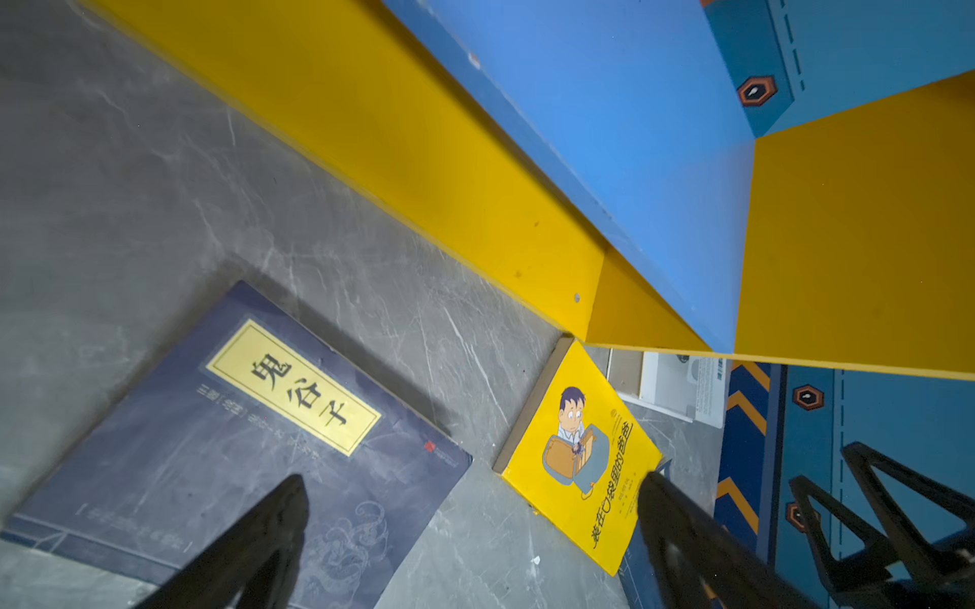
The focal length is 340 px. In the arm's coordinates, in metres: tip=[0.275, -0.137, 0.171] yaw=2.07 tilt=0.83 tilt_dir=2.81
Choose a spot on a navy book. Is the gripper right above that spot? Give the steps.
Navy book: pixel (252, 407)
Spot straight below the gripper: (320, 401)
Offset right in the image ≈ -0.034 m
Offset up in the image ≈ 0.001 m
Image right, in the arm's axes = (cos(yaw), sin(yaw)) = (cos(2.07), sin(2.07)) = (-0.479, 0.878)
Image up, in the arm's axes = (-sin(yaw), cos(yaw)) = (-0.878, -0.479)
Move = offset right × image right + offset up × image up = -0.034 × (-0.479, 0.878) + 0.001 × (-0.878, -0.479) = (0.015, -0.030) m
Target = tip + move = (0.275, -0.137) + (0.015, -0.030) = (0.290, -0.167) m
Length of the move = √(0.015² + (-0.030)²) = 0.034 m
Lined up (within 0.02 m)? 0.034 ≥ 0.02, so no
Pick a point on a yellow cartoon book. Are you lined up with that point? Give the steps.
Yellow cartoon book: pixel (577, 458)
Spot straight below the gripper: (320, 401)
Offset right in the image ≈ 0.247 m
Offset up in the image ≈ -0.088 m
Image right, in the arm's axes = (cos(yaw), sin(yaw)) = (cos(2.07), sin(2.07)) = (-0.479, 0.878)
Image up, in the arm's axes = (-sin(yaw), cos(yaw)) = (-0.878, -0.479)
Move = offset right × image right + offset up × image up = 0.247 × (-0.479, 0.878) + (-0.088) × (-0.878, -0.479) = (-0.041, 0.259) m
Target = tip + move = (0.275, -0.137) + (-0.041, 0.259) = (0.234, 0.122) m
Length of the move = √((-0.041)² + 0.259²) = 0.262 m
Lined up (within 0.02 m)? 0.262 ≥ 0.02, so no
